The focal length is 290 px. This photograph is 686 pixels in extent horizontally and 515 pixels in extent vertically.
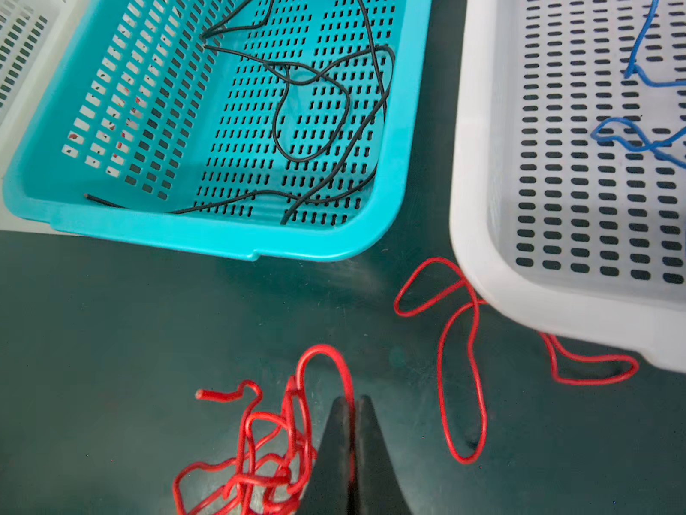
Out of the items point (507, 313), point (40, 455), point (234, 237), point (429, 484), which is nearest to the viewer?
point (507, 313)

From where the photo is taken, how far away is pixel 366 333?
0.696 feet

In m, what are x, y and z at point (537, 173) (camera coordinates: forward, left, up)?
(0.200, -0.139, 0.057)

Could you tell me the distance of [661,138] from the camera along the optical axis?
0.603ft

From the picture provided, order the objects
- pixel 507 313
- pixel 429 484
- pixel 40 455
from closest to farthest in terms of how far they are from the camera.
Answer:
1. pixel 507 313
2. pixel 429 484
3. pixel 40 455

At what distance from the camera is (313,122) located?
0.883ft

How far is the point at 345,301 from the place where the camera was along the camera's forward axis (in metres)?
0.222

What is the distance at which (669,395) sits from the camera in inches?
6.22

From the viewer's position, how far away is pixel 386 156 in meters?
0.123

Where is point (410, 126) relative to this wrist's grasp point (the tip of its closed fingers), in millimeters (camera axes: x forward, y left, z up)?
(28, -27, 101)

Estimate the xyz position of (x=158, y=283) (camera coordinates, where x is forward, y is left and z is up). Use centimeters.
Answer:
(27.4, 17.0, -2.2)

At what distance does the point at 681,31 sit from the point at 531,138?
130mm

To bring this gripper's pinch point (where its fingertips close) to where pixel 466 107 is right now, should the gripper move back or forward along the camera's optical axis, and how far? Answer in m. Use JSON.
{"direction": "forward", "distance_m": 0.023}

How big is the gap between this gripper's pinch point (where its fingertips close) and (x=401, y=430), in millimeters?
117

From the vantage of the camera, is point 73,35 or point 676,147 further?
point 73,35

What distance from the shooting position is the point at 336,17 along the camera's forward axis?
0.968 ft

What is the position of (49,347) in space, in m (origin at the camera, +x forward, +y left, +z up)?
(0.289, 0.281, -0.080)

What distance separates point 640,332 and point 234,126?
0.326 metres

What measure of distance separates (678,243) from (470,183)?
167 mm

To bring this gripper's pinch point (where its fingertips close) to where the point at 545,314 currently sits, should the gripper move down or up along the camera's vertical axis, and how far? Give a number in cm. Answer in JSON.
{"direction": "up", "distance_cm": 3.0}

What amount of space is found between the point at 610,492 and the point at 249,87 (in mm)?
405

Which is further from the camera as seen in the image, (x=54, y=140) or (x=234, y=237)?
(x=54, y=140)

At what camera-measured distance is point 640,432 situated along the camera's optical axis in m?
0.158

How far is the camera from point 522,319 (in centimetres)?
9.7

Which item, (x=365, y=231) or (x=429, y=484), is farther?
(x=429, y=484)

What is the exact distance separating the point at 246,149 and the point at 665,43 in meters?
0.344

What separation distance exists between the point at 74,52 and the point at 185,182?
110 mm
